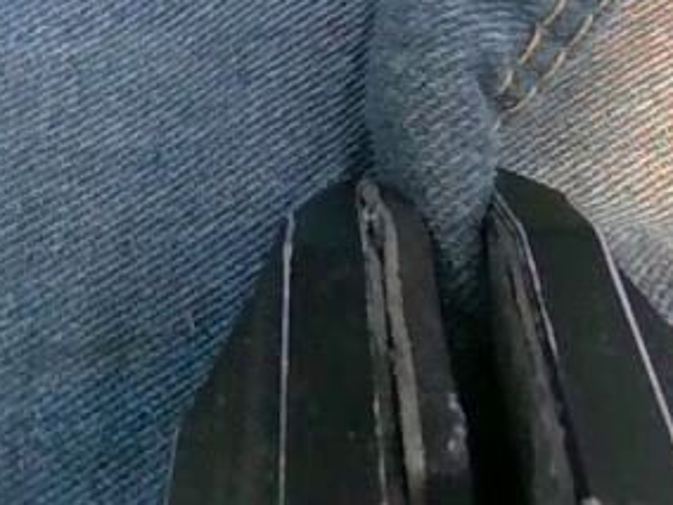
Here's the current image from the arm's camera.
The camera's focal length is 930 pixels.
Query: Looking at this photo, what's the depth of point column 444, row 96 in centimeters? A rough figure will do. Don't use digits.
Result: nine centimetres
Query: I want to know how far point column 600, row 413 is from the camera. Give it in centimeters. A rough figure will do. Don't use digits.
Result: six centimetres
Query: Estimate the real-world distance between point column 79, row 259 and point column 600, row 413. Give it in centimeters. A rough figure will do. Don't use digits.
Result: five centimetres
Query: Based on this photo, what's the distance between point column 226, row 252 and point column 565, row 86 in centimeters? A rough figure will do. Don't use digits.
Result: four centimetres
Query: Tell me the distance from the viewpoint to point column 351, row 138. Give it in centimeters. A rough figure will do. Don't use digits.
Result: ten centimetres
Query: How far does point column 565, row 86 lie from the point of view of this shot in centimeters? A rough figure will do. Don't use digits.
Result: ten centimetres
